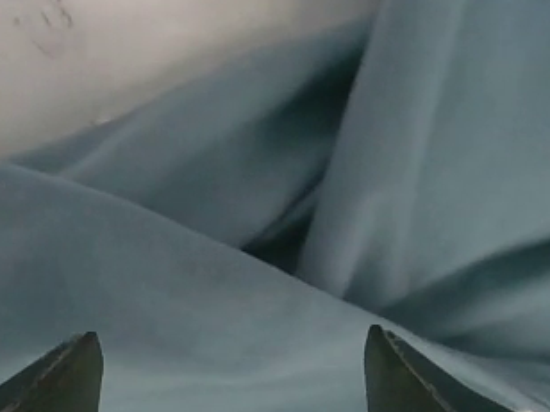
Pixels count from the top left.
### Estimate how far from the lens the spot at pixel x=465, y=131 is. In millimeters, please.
209

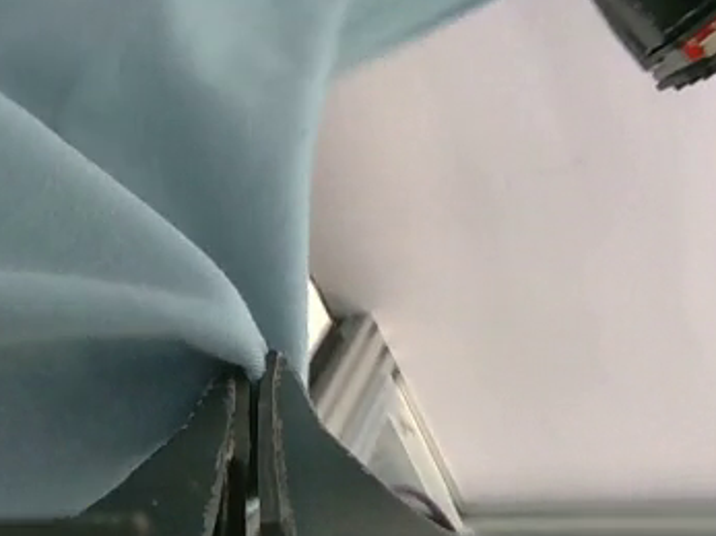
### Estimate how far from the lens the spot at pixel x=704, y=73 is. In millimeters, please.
341

